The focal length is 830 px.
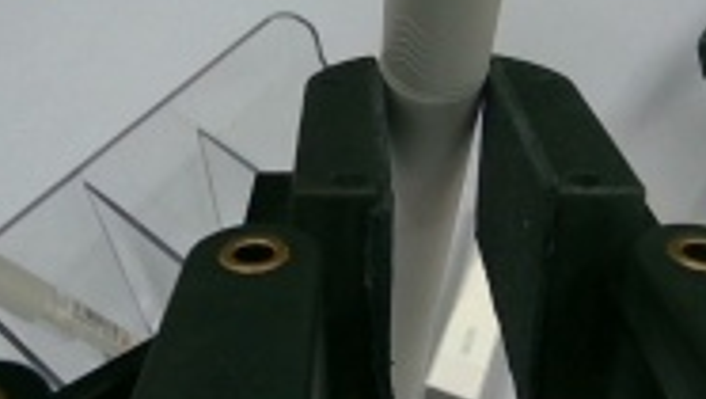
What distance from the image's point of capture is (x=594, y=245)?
0.08 m

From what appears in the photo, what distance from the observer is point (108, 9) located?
16.30 inches

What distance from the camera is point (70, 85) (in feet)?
1.27

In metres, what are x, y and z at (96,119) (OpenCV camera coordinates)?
(-0.116, -0.036, 0.375)

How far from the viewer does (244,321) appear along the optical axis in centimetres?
6.7

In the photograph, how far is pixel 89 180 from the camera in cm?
23.7

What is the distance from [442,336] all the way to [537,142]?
0.22 m

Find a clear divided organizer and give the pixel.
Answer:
[146,210]

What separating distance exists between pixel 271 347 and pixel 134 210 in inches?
8.10

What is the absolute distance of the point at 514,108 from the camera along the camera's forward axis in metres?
0.10

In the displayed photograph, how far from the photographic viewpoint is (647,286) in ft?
0.24

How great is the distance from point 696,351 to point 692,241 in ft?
0.05

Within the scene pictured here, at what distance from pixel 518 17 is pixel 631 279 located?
351 mm

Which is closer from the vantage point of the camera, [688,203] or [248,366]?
[248,366]

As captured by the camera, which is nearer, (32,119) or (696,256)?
(696,256)

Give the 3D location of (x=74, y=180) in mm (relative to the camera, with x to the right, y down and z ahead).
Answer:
(-78, -5, 233)

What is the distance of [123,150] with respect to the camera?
0.24 meters

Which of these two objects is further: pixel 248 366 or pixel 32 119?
pixel 32 119
